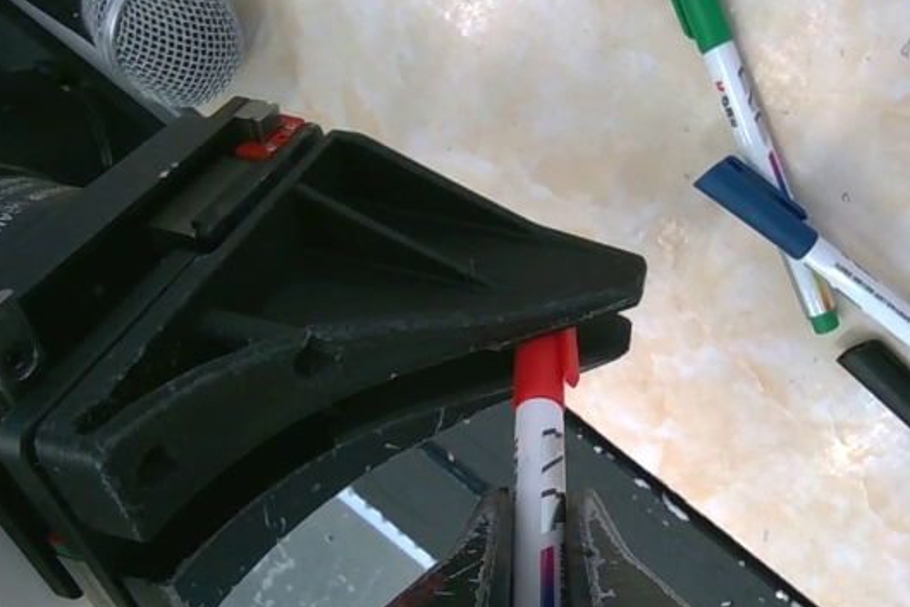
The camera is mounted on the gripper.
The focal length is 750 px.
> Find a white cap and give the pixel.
not in frame
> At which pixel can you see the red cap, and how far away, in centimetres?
(542, 363), 16.2cm
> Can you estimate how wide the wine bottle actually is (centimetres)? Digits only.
wine bottle not visible
